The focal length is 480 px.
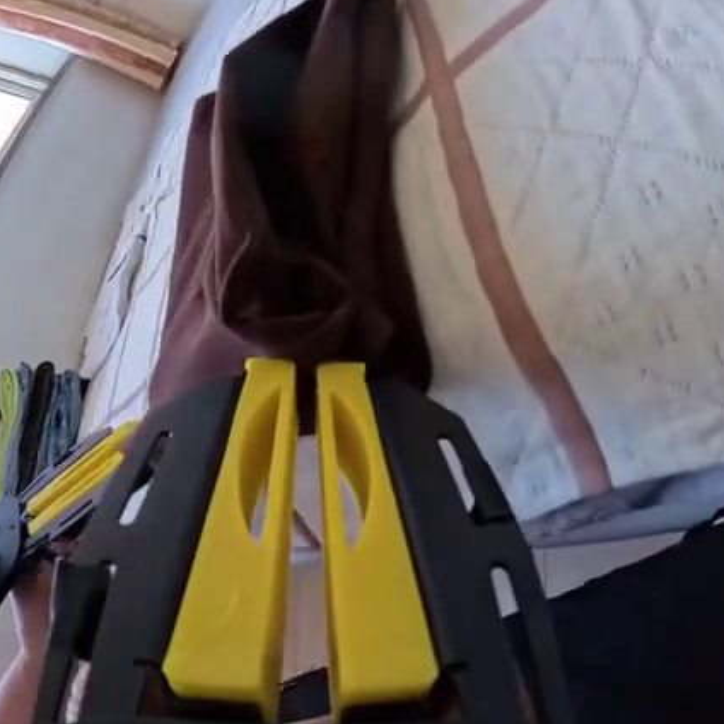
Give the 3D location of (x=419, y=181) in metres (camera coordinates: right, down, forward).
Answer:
(0.024, -0.075, 0.194)

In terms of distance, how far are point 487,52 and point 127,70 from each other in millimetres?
2392

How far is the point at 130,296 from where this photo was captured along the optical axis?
0.770m

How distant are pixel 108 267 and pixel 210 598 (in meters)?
1.523

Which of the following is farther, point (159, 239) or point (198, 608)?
point (159, 239)

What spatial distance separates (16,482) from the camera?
818 millimetres

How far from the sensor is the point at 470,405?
18.1 centimetres

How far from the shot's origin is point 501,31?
17.2 centimetres

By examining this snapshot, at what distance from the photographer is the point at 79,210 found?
61.78 inches

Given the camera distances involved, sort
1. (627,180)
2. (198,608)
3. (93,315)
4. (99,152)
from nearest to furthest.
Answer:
1. (198,608)
2. (627,180)
3. (93,315)
4. (99,152)

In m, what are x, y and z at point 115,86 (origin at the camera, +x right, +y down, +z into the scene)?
(-1.104, -1.330, 1.872)

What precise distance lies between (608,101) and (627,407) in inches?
3.76

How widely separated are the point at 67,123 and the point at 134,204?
0.851m

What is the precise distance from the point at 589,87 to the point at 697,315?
79 mm

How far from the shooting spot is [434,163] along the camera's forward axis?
0.189 meters

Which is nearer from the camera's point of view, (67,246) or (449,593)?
(449,593)

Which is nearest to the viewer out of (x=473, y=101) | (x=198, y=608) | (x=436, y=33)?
(x=198, y=608)

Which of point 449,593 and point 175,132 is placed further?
point 175,132

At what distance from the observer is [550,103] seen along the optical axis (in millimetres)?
147

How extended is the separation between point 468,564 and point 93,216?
1.923m

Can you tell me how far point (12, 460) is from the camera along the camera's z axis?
0.834 meters

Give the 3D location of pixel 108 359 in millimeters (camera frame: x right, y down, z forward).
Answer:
(-459, -14, 795)

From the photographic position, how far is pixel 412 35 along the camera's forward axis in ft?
0.745
